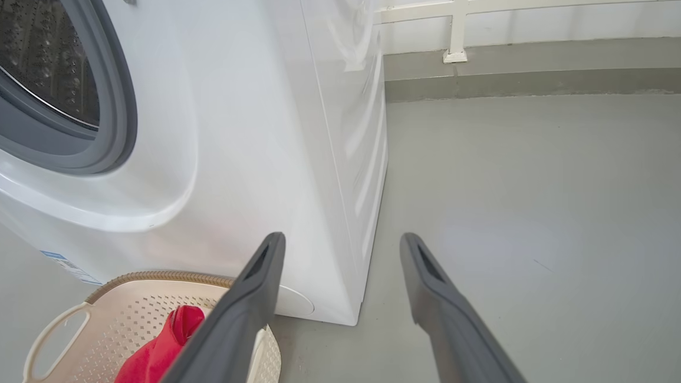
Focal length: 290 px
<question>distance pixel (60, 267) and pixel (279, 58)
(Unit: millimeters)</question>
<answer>approx. 880 mm</answer>
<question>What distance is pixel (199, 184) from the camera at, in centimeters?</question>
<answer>approx. 27.6 cm</answer>
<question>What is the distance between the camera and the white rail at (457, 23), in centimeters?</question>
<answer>approx. 102.9 cm</answer>
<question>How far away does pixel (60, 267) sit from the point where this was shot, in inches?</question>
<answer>approx. 26.7 in</answer>
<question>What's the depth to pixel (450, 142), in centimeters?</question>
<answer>approx. 82.1 cm</answer>
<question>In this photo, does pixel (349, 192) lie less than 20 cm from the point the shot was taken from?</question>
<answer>no</answer>
